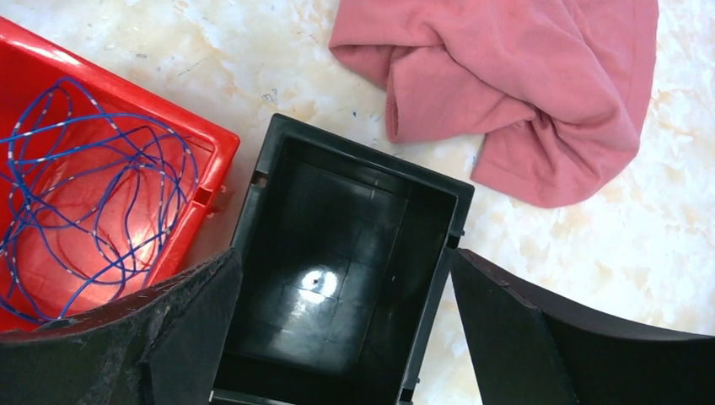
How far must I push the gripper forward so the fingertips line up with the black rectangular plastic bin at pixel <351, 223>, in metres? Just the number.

0.085

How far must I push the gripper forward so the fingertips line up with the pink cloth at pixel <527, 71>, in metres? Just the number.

0.147

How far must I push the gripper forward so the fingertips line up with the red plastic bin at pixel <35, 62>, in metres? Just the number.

0.076

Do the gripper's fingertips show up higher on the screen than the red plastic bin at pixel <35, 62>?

no

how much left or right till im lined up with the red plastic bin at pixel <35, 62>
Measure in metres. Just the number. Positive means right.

-0.144

